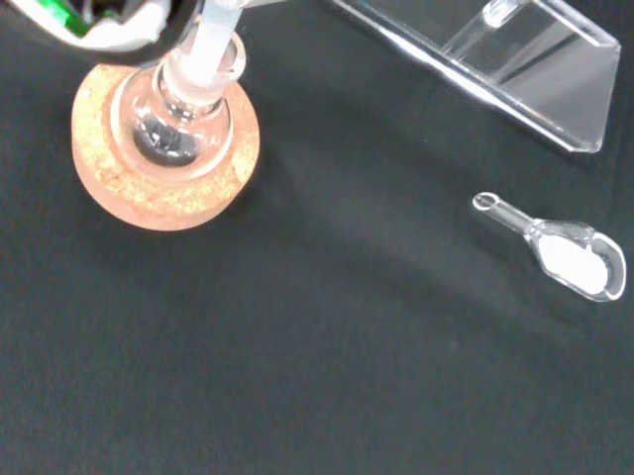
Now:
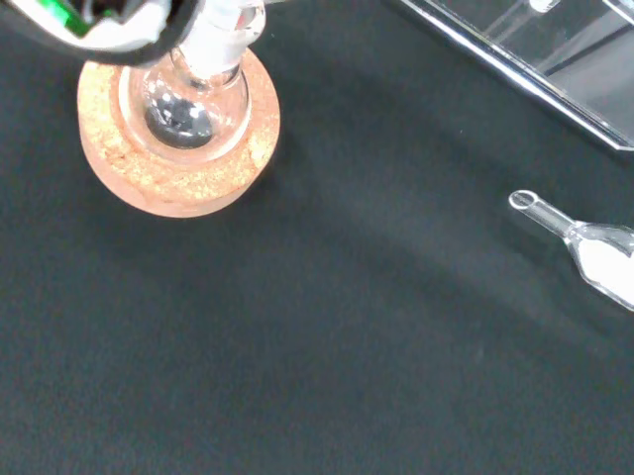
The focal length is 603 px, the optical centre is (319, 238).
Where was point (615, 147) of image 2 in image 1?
[569, 149]
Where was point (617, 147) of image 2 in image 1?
[571, 149]
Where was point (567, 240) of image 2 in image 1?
[527, 237]
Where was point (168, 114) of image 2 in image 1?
[157, 137]
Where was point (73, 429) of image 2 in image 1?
[80, 432]
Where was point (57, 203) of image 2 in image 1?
[55, 222]
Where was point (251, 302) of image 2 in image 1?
[239, 306]
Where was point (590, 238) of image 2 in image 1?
[549, 234]
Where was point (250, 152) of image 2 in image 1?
[233, 168]
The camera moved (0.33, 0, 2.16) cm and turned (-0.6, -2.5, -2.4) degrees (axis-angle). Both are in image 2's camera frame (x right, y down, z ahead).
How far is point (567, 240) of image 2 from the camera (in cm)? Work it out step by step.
In image 1: (527, 237)
Lens distortion: small
With the camera's turn undone = (527, 237) rotated by (0.6, 2.5, 2.4) degrees = (557, 240)
Shift in x = 557 − 567 = -10 px
Pixels from centre = 557 − 319 = 238 px
Depth = (focal length × move right − pixels from centre × move ahead) ÷ shift = (603 × 0.33 − 238 × 2.16) ÷ (-10) = (198.99 − 514.08) ÷ (-10) = -315.09 ÷ (-10) = 31.5 cm
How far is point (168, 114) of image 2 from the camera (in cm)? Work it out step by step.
In image 1: (157, 137)
Lens distortion: small
With the camera's turn undone = (157, 137) rotated by (0.6, 2.5, 2.4) degrees = (189, 125)
Shift in x = 189 − 168 = 21 px
Pixels from centre = 189 − 319 = -130 px
Depth = (focal length × move right − pixels from centre × move ahead) ÷ shift = (603 × 0.33 − (-130) × 2.16) ÷ 21 = (198.99 − (-280.8)) ÷ 21 = 479.79 ÷ 21 = 22.8 cm
